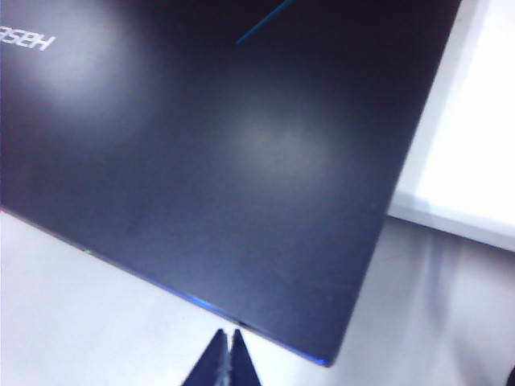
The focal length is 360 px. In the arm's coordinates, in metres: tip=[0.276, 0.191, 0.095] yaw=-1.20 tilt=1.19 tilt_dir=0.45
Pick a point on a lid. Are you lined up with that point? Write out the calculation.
Lid: pixel (241, 160)
Spot straight below the gripper: (227, 334)
Error right in the picture: about 0.003 m
Error up in the picture: about 0.049 m
Picture right, in the arm's axes = (cos(yaw), sin(yaw)) = (cos(-1.20), sin(-1.20)) = (0.362, -0.932)
Picture up, in the arm's axes = (-sin(yaw), cos(yaw)) = (0.932, 0.362)
Move = error right * picture right + error up * picture up = 0.003 * (0.362, -0.932) + 0.049 * (0.932, 0.362) = (0.047, 0.015) m
New position = tip + move = (0.276, 0.191) + (0.047, 0.015) = (0.323, 0.206) m
Distance to move = sqrt(0.047^2 + 0.015^2) = 0.049 m
Lined up (within 0.02 m)? 0.049 >= 0.02, so no
